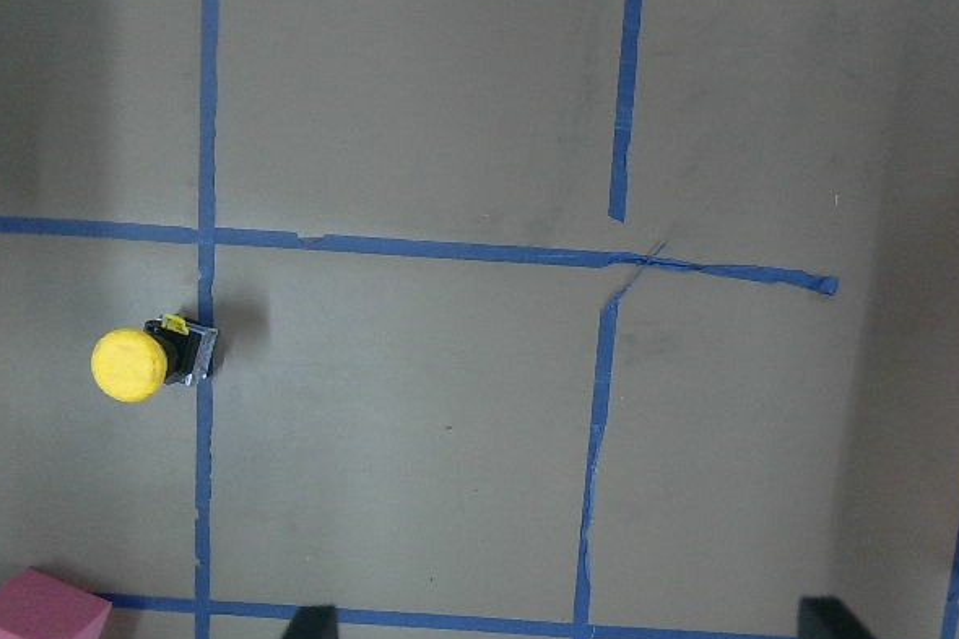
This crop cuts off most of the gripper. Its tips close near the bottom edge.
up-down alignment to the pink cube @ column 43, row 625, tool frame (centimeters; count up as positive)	-13.4
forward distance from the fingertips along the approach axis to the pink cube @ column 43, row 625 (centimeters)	26.5
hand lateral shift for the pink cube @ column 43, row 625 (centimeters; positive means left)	+28.7
